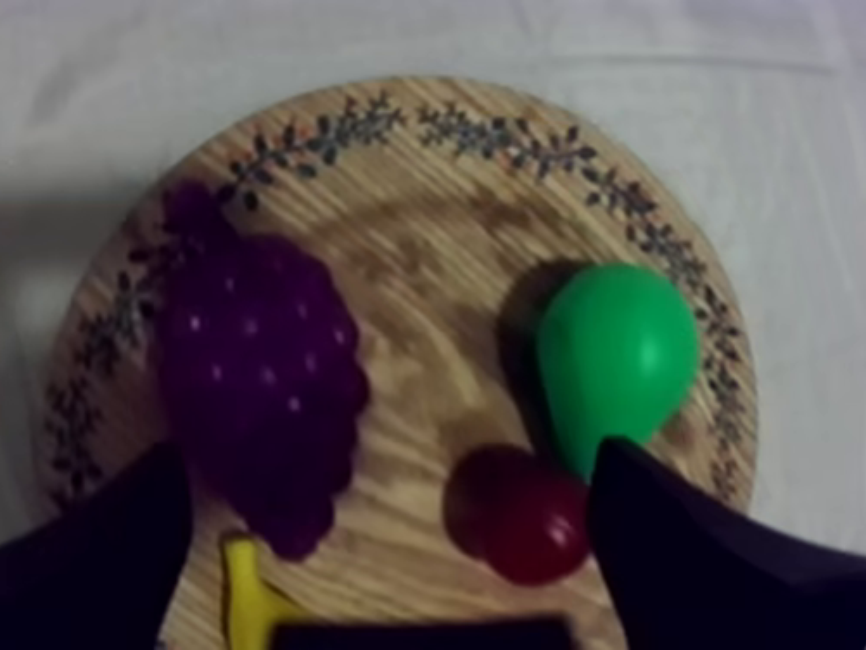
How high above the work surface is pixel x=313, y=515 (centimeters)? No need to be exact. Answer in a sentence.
Relative to the work surface, the height of pixel x=313, y=515 is 3cm.

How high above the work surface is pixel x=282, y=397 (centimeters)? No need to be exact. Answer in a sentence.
Pixel x=282, y=397 is 5cm above the work surface.

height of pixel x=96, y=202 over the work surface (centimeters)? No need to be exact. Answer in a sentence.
Pixel x=96, y=202 is 0cm above the work surface.

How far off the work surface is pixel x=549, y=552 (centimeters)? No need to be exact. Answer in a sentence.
Pixel x=549, y=552 is 4cm above the work surface.

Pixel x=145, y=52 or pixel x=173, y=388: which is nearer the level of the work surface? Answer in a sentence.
The one that's lower is pixel x=145, y=52.

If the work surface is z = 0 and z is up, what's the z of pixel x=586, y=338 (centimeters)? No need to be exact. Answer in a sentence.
Measured up from the work surface, pixel x=586, y=338 is at 5cm.

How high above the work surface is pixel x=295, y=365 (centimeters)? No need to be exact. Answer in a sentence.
Measured up from the work surface, pixel x=295, y=365 is at 5cm.

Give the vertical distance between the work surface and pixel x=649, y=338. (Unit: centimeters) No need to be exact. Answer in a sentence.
Relative to the work surface, the height of pixel x=649, y=338 is 6cm.

